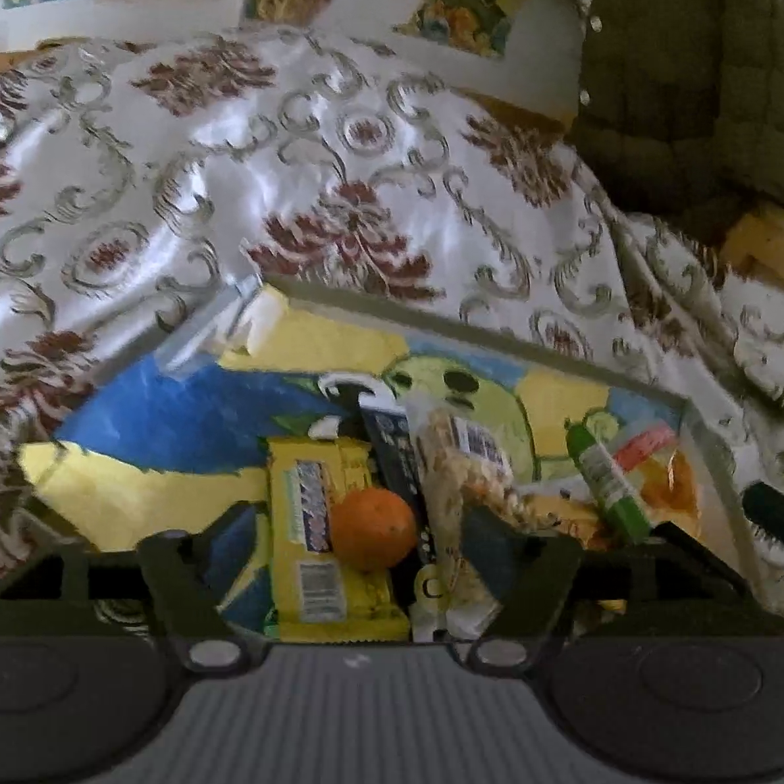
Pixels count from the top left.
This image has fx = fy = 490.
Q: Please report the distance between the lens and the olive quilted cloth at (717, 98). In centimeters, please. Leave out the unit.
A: 45.6
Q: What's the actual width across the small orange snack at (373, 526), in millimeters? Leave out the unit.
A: 35
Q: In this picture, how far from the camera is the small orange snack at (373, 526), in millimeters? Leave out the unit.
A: 187
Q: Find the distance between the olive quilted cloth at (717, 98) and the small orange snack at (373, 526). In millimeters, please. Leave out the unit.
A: 740
